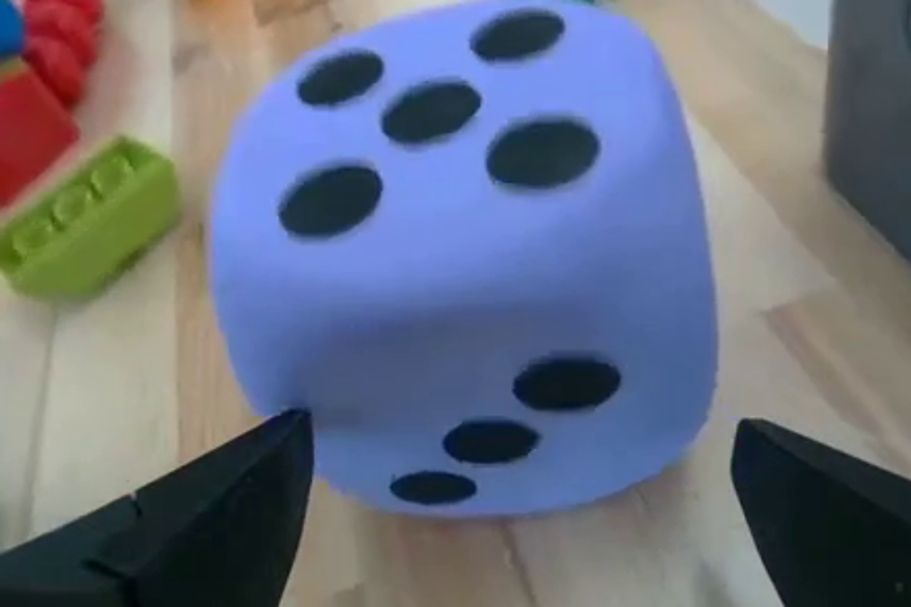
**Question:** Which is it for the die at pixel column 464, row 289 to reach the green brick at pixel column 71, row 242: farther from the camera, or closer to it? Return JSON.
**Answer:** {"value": "farther"}

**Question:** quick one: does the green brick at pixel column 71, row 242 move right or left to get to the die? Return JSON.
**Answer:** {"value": "right"}

